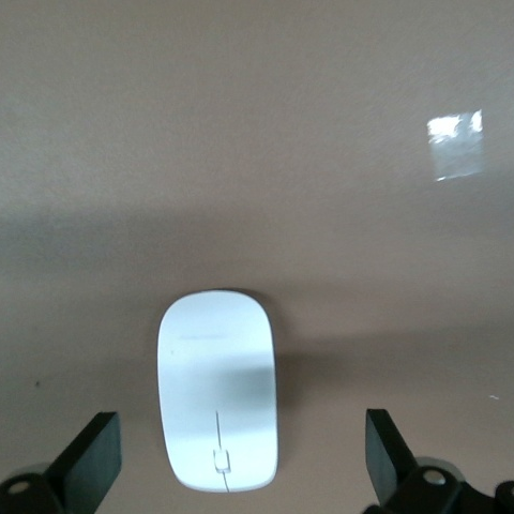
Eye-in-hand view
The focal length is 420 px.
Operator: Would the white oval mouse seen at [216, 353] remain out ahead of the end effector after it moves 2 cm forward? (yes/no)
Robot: Yes.
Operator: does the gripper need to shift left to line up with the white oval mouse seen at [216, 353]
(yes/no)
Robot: Yes.
